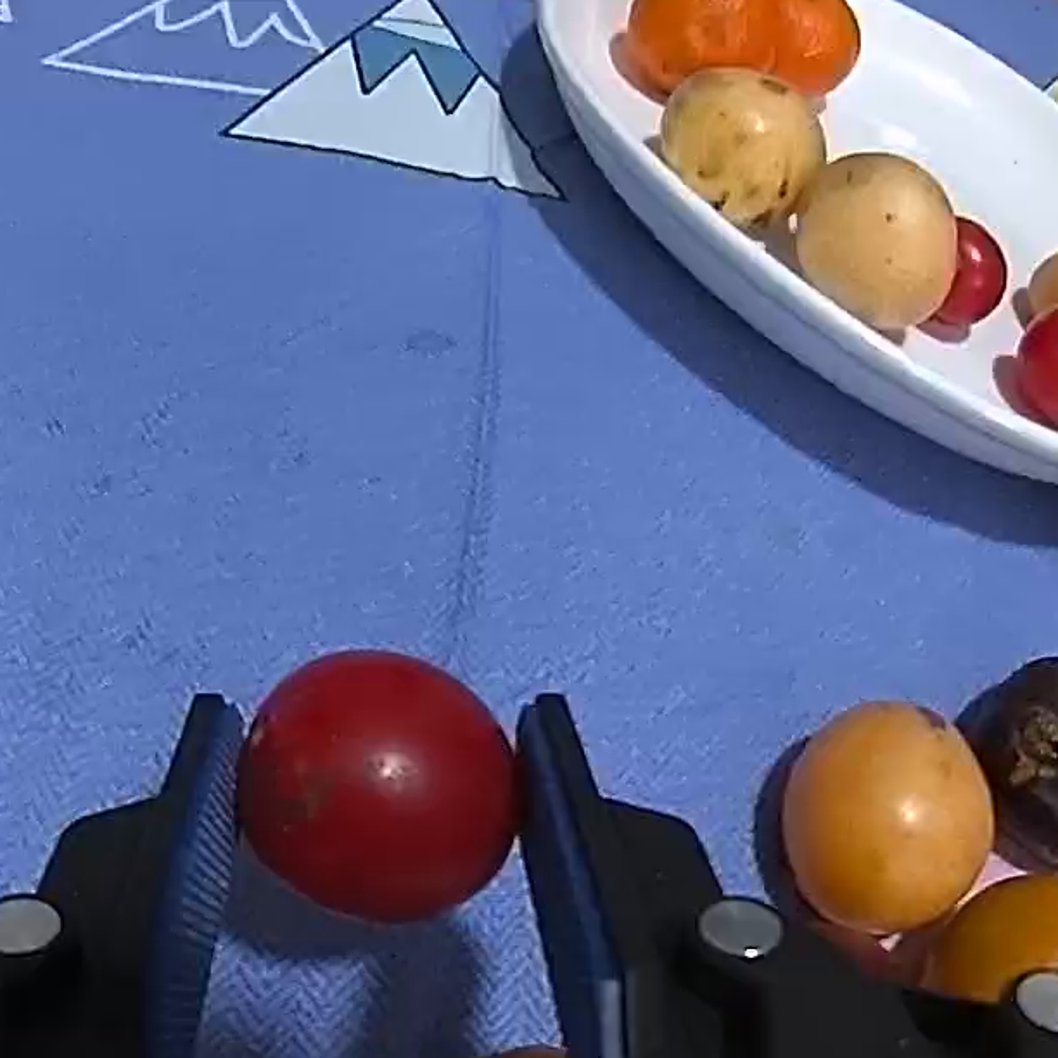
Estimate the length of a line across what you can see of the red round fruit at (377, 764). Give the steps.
Physical span ≈ 3.0 cm
Opposite edges: (377, 650), (377, 924)
Apparent span = 924 - 650 = 274 px
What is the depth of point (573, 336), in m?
0.239
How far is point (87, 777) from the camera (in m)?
0.154
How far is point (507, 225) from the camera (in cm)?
26.1
